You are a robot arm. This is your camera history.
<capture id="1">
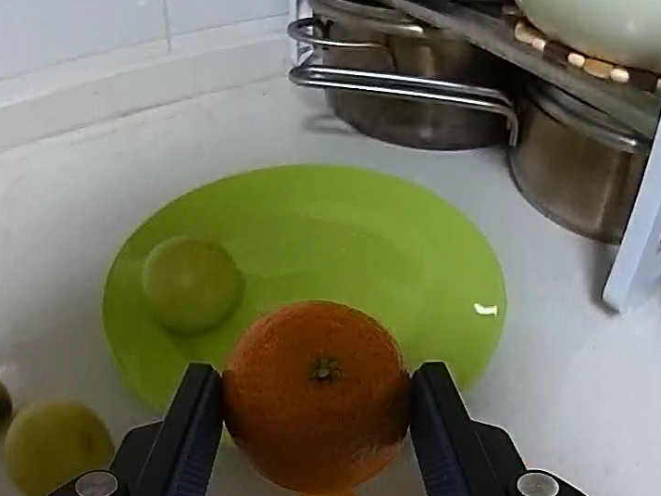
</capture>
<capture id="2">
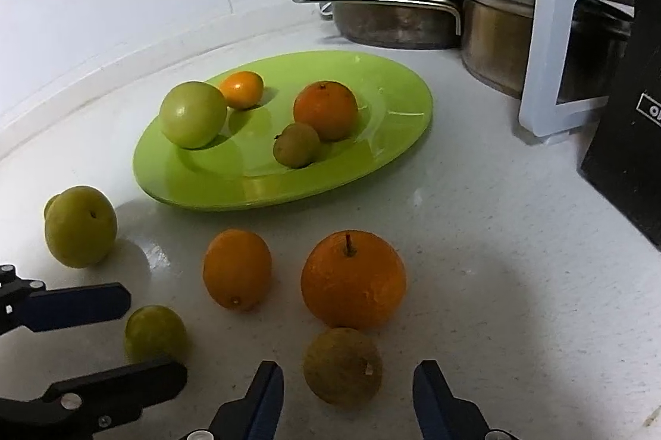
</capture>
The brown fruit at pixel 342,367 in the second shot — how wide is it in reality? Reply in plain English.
Edge to edge, the brown fruit at pixel 342,367 in the second shot spans 0.029 meters.

